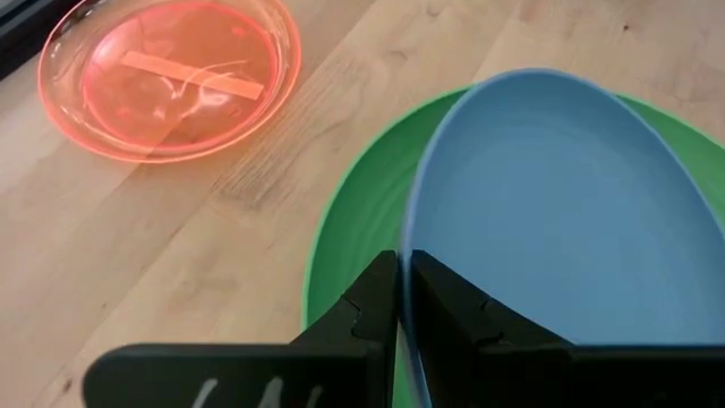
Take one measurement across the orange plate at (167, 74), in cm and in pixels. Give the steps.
Real span ~ 15.1 cm
Opposite edges: (39, 81), (293, 81)
Span in pixels = 293 - 39 = 254 px
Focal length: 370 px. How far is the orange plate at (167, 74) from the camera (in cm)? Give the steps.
Depth = focal length * real span / span in pixels = 370 * 15.1 / 254 = 22.0 cm
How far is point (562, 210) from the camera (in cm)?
15.3
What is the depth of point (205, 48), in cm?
24.7
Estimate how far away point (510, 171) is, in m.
0.145
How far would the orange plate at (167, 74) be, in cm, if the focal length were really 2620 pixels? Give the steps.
Depth = focal length * real span / span in pixels = 2620 * 15.1 / 254 = 155.8 cm
